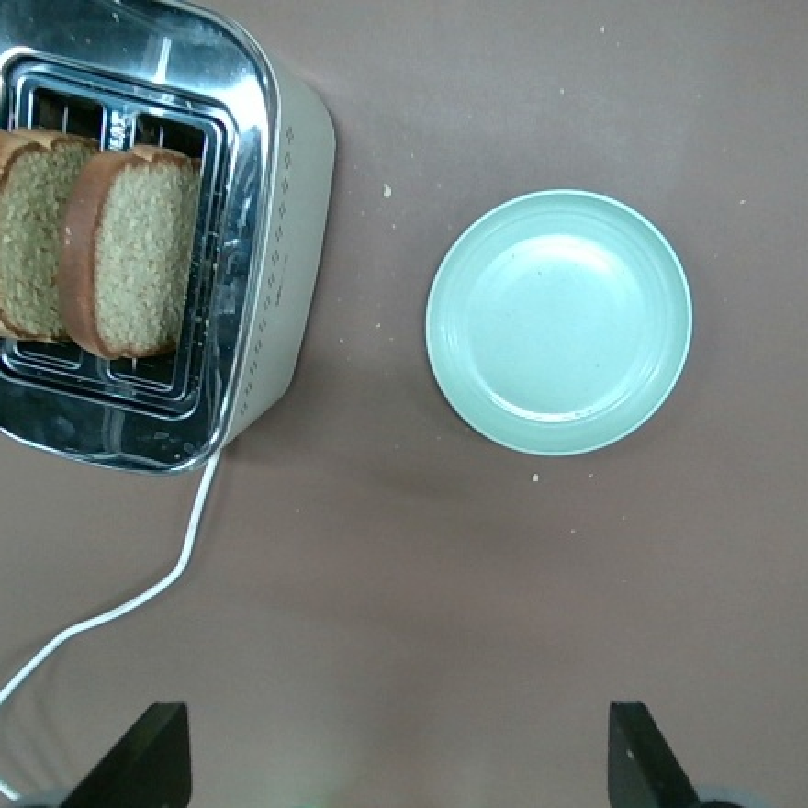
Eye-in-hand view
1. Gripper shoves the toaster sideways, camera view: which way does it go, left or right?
Left.
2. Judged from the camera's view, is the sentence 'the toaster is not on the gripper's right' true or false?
True.
